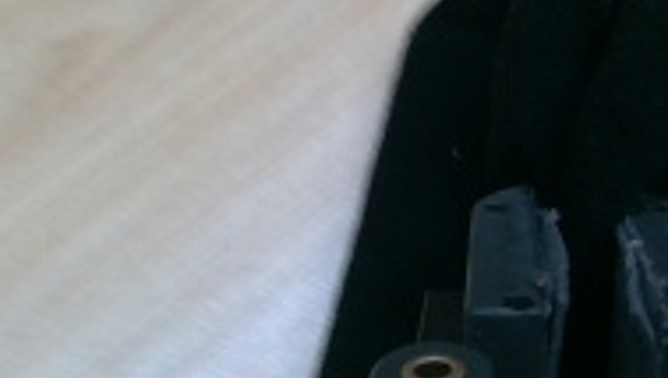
Say how much deeper the spot at (97, 37) sits than the spot at (606, 330). I need it in cm. -> By about 8.7 centimetres.
Can you tell how far the spot at (178, 75) is from the camera, in cm? -> Somewhere near 17.0 centimetres.
camera to the spot at (150, 273) longer than camera to the spot at (457, 319)? Reply YES or NO. -> YES
How much distance separates the camera from the spot at (15, 369), in cm? -> About 14.2 centimetres from the camera.
The spot at (220, 224) — depth, in cm? -> Roughly 15.1 centimetres from the viewpoint.
How far from the spot at (97, 37) is the spot at (606, 330), in cm? -> Best guess: 13.0 centimetres.
